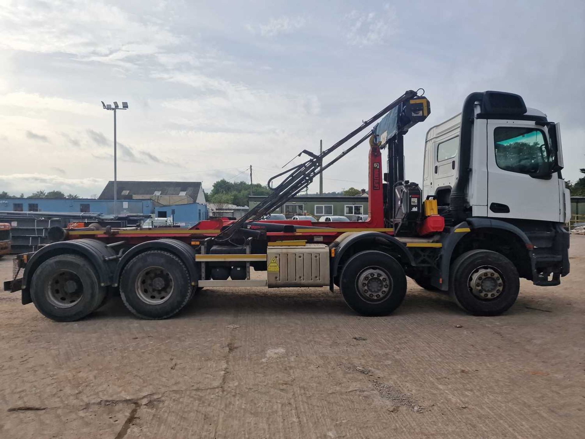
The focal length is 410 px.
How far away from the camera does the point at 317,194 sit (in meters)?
40.2

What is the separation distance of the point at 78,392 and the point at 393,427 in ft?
9.46

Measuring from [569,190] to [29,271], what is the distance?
8.89 meters

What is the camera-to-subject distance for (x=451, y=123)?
23.9ft

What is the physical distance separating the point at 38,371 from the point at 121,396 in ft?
4.24

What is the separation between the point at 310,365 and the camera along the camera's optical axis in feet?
14.6

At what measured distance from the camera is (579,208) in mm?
36688

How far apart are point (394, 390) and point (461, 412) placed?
2.04 feet

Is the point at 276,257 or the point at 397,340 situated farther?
the point at 276,257

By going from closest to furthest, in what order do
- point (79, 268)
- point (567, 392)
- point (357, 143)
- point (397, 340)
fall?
point (567, 392) < point (397, 340) < point (79, 268) < point (357, 143)

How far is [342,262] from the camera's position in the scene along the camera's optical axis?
6.70 metres

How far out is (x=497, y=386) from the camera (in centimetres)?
395

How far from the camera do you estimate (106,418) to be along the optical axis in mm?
3385

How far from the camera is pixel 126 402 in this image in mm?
3635

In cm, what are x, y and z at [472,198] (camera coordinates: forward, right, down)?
(661, 291, -34)

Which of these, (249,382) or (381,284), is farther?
(381,284)

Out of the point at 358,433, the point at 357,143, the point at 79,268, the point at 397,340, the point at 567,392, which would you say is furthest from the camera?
the point at 357,143

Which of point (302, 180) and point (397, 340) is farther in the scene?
point (302, 180)

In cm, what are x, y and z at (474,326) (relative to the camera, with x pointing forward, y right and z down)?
(602, 268, 158)

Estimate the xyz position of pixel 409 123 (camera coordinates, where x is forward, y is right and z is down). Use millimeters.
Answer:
(7254, 2082, -1714)

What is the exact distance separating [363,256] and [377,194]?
55.4 inches

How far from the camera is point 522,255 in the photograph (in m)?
6.74

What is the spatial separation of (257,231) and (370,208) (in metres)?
2.08
